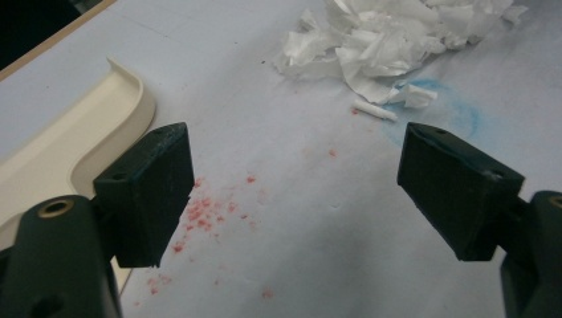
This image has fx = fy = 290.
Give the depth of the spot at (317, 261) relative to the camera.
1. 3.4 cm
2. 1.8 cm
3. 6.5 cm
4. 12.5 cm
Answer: 4. 12.5 cm
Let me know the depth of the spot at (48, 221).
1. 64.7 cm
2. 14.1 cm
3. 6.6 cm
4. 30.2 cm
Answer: 3. 6.6 cm
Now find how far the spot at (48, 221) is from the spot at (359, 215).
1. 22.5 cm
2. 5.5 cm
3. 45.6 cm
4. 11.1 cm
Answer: 4. 11.1 cm
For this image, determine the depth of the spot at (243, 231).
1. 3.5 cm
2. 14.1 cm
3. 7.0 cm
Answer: 2. 14.1 cm
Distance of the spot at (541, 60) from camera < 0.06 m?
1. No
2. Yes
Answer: 1. No
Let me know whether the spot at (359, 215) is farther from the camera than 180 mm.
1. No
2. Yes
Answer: 1. No
